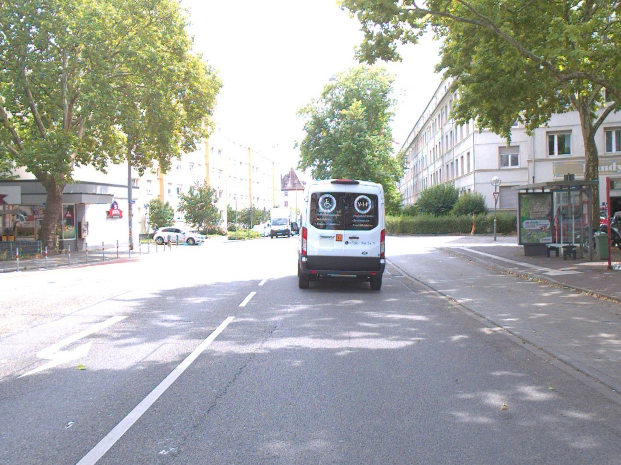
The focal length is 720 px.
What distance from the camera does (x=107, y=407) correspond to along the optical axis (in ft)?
20.6

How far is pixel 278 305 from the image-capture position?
1357 centimetres

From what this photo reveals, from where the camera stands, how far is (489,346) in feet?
30.6

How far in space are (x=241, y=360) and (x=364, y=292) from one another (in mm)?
8130

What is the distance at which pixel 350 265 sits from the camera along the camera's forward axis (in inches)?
628

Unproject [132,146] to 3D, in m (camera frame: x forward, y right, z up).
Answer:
(46.41, -11.42, 5.27)

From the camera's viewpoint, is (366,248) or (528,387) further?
(366,248)

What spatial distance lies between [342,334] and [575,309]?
484 cm

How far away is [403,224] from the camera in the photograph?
57.3m

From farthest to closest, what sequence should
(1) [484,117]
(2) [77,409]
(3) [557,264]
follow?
(1) [484,117], (3) [557,264], (2) [77,409]

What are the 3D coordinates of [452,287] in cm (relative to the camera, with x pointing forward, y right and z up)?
(1719, 341, -126)

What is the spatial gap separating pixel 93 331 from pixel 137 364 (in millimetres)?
2628

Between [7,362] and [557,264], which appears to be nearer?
[7,362]

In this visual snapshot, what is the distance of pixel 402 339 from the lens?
9886 millimetres

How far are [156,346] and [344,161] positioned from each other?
6541 centimetres

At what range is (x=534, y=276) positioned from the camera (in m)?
19.2

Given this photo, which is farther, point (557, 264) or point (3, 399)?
point (557, 264)

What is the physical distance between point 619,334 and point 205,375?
5828 millimetres

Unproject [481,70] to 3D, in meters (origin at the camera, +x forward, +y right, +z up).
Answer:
(27.54, 6.57, 5.97)

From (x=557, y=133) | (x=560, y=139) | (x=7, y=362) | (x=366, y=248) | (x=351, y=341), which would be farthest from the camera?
(x=560, y=139)

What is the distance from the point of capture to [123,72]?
121ft

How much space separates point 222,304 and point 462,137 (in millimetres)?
53176

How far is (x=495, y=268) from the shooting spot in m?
22.6
